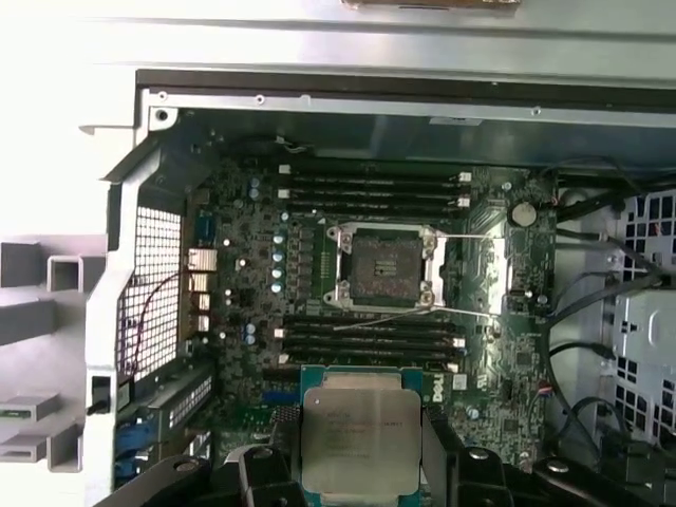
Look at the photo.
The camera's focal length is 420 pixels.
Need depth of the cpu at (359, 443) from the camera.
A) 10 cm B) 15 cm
B
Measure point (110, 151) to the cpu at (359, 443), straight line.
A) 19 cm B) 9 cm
A
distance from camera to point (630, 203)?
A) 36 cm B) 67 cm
A
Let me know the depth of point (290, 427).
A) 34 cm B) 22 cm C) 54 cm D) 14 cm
D
